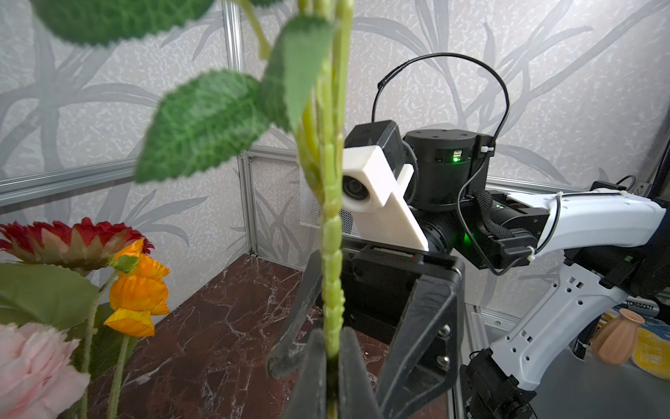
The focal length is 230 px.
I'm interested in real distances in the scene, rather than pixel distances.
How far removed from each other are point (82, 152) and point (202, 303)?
17.19 inches

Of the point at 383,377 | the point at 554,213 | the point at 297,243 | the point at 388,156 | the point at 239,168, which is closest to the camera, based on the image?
the point at 383,377

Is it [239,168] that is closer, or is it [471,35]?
[471,35]

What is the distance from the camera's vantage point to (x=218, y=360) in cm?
53.5

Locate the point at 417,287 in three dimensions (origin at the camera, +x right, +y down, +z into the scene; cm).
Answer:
(4.9, 4.3, 13.6)

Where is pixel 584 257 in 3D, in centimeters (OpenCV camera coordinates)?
(37.0, 6.7, 34.5)

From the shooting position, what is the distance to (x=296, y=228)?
0.871m

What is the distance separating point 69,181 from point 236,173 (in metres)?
0.433

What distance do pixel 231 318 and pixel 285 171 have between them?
446 mm

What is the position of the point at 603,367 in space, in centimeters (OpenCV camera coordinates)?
(66.3, 36.5, 57.4)

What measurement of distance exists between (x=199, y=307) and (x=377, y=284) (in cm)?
68.2

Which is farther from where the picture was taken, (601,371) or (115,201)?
(601,371)

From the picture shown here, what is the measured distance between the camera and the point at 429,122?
60.2 cm

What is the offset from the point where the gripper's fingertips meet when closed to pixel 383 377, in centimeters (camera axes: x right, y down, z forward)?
(2.3, 2.3, 1.3)

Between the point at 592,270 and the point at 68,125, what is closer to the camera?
the point at 592,270

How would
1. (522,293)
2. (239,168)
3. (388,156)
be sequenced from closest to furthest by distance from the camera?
(388,156) → (522,293) → (239,168)

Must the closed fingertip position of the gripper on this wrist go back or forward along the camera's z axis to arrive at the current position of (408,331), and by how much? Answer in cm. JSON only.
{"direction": "forward", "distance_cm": 2.5}

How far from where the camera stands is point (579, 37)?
0.464 metres

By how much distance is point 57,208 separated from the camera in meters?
0.423

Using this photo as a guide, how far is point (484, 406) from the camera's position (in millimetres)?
404

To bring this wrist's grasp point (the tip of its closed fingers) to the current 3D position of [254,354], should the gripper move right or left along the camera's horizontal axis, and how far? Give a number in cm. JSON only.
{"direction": "left", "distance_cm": 18.7}

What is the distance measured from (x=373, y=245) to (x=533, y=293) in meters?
0.739

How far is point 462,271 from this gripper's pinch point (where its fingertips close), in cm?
9.6

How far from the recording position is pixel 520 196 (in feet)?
0.932

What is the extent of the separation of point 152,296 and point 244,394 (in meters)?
0.392

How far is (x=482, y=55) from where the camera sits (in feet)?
1.716

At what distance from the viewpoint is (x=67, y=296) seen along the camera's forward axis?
19.4 cm
